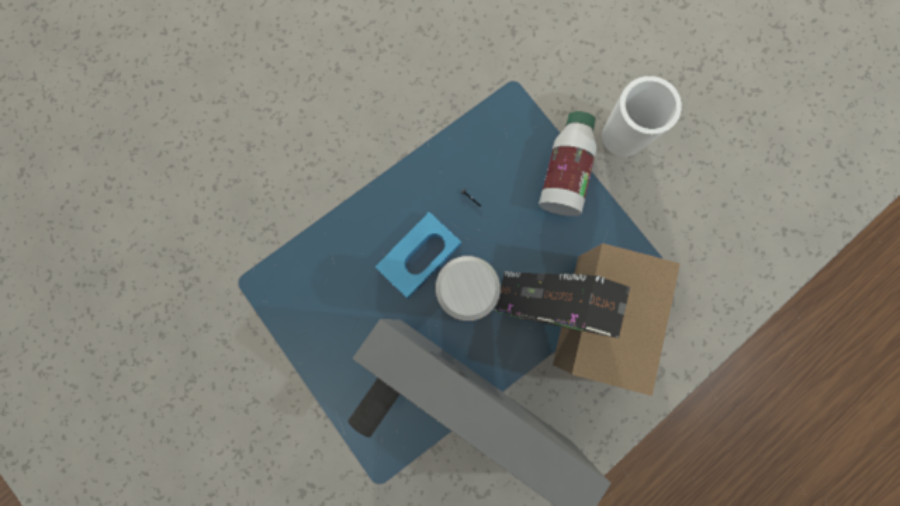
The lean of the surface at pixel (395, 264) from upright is 90°.
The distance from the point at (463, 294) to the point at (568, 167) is 19.4 cm.
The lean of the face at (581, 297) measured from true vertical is 24°.
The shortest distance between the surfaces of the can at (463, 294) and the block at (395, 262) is 1.6 cm.
